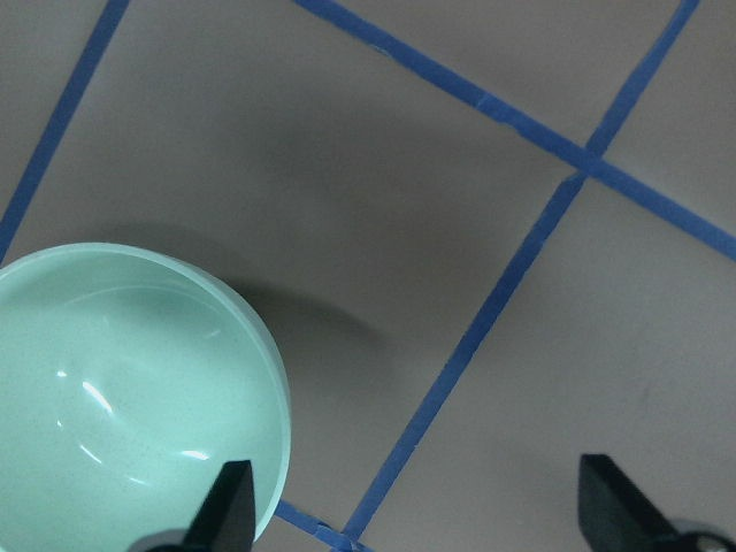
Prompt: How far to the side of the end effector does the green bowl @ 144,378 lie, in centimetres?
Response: 12.7 cm to the left, more or less.

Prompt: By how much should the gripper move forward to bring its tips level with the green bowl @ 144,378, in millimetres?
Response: That'd be 107 mm.

